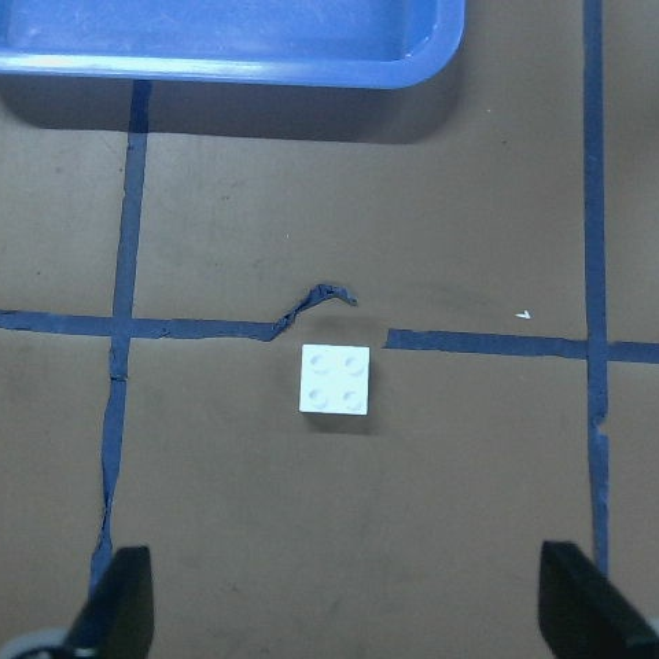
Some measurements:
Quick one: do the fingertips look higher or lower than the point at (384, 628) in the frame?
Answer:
Higher.
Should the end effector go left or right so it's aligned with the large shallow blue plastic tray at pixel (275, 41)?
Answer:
left
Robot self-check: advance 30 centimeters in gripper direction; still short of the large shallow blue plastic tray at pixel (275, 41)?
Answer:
No.
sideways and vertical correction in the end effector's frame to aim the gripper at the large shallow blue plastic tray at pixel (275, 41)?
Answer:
Left: 2.3 centimeters / up: 19.0 centimeters.
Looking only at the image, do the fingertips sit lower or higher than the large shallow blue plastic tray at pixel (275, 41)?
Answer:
Lower.
